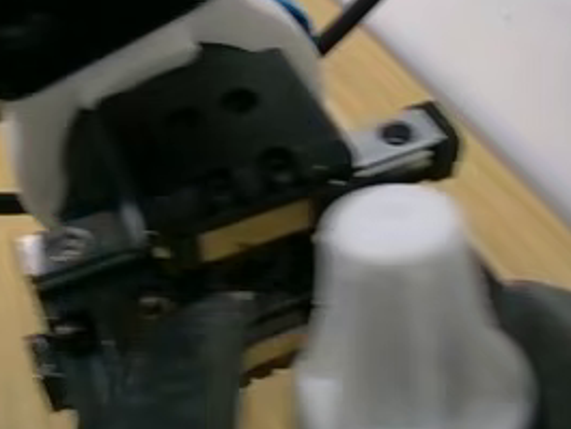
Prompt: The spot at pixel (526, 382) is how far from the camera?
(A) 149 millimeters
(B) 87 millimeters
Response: B

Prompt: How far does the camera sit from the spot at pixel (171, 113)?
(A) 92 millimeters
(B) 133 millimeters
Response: B

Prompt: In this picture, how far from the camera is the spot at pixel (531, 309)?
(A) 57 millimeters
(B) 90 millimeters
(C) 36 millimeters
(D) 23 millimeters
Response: B

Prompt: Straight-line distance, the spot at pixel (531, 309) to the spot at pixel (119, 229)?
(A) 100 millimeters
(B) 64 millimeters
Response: B

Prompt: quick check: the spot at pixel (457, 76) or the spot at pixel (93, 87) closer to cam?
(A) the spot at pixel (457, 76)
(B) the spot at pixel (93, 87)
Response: B

